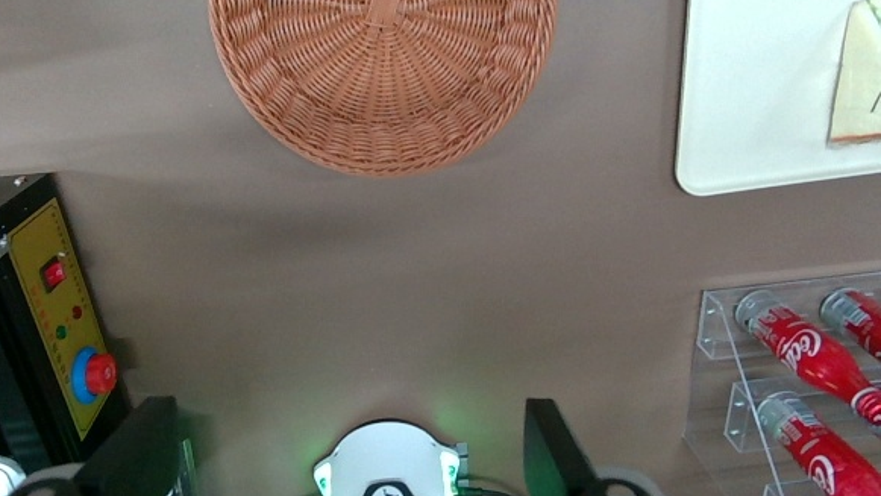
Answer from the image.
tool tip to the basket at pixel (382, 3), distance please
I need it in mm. Estimated at 443 millimeters.
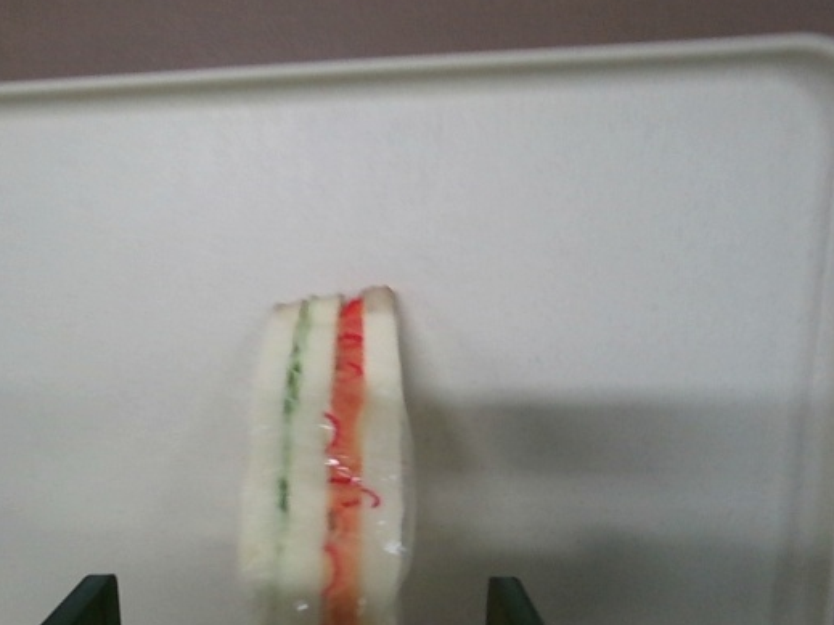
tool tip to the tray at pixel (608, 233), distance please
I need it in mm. Estimated at 163 millimeters.
